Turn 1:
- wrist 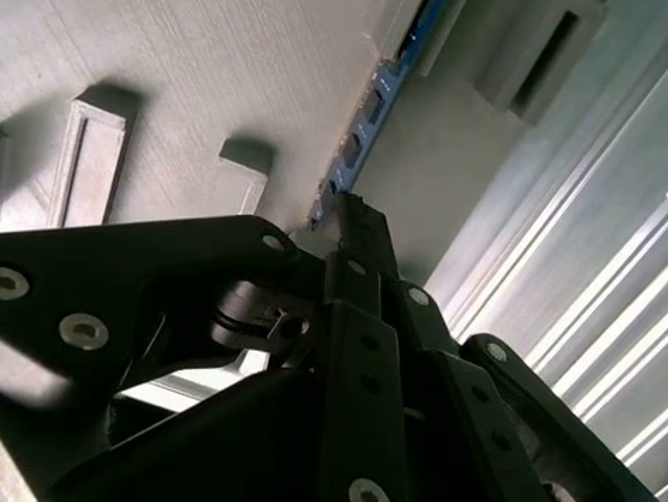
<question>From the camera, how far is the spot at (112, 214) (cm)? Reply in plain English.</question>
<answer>It's roughly 20.2 cm from the lens.</answer>
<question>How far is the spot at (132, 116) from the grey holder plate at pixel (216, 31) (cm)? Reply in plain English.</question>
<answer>I get 3.9 cm.</answer>
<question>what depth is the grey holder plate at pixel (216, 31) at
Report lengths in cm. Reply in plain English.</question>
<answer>17.1 cm, roughly.</answer>
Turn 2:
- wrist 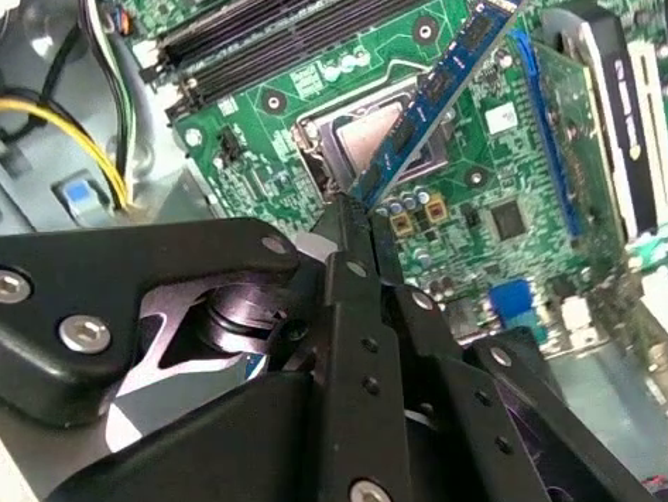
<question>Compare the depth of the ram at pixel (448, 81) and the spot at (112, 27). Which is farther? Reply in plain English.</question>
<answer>The spot at (112, 27), I'd say.</answer>
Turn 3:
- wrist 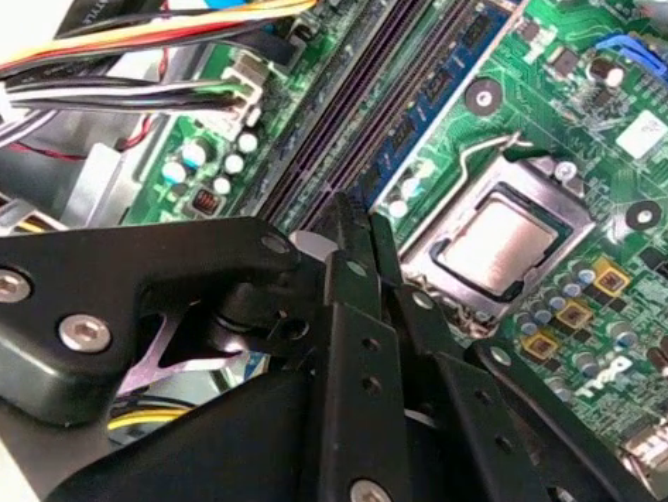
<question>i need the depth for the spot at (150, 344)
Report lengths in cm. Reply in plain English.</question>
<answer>It's 9.5 cm away.</answer>
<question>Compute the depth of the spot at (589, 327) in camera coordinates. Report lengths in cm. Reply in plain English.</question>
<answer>22.8 cm.</answer>
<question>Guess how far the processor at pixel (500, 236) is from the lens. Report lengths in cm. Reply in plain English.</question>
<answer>I'd say 20.1 cm.</answer>
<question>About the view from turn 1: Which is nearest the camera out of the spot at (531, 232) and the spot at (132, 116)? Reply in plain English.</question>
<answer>The spot at (132, 116).</answer>
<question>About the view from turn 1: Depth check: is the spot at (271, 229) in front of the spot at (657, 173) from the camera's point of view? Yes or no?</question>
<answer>Yes.</answer>
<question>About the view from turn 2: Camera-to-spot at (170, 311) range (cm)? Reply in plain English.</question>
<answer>That's 9.5 cm.</answer>
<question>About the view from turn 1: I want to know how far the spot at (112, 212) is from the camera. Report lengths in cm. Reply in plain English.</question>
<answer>20.2 cm from the camera.</answer>
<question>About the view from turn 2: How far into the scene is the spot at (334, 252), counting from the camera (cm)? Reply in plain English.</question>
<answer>Its depth is about 12.8 cm.</answer>
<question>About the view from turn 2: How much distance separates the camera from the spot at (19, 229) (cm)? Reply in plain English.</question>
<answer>Somewhere near 30.0 cm.</answer>
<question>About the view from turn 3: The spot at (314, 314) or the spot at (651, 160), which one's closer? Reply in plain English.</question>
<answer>The spot at (314, 314), it seems.</answer>
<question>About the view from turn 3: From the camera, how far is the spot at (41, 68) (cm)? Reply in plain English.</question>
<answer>I'd say 13.0 cm.</answer>
